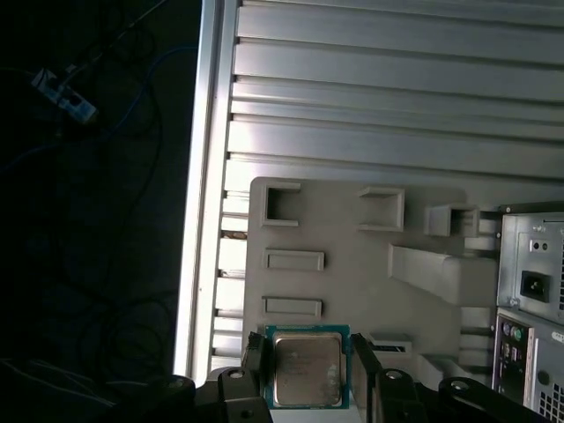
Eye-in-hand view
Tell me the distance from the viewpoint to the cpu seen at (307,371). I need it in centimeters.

About 15.1 cm.

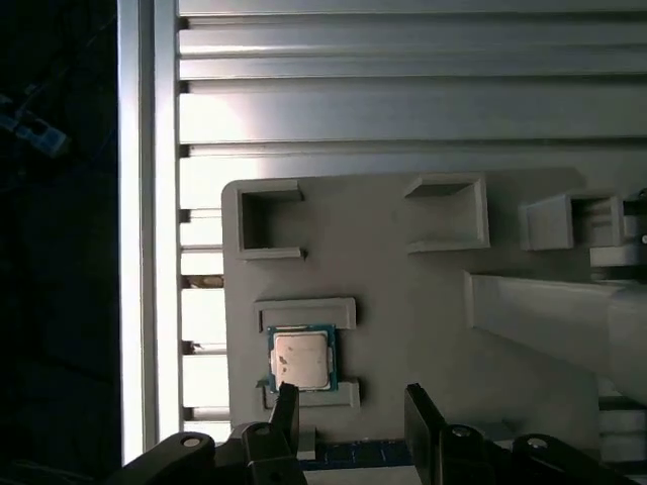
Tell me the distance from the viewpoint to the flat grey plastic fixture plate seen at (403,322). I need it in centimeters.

About 23.4 cm.

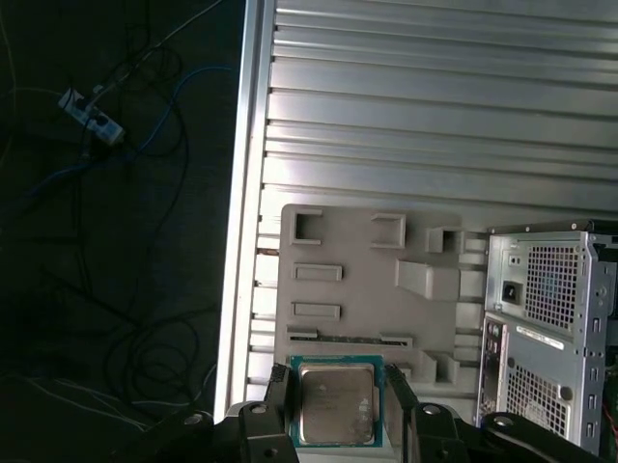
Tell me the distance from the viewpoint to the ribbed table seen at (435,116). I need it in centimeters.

About 47.3 cm.

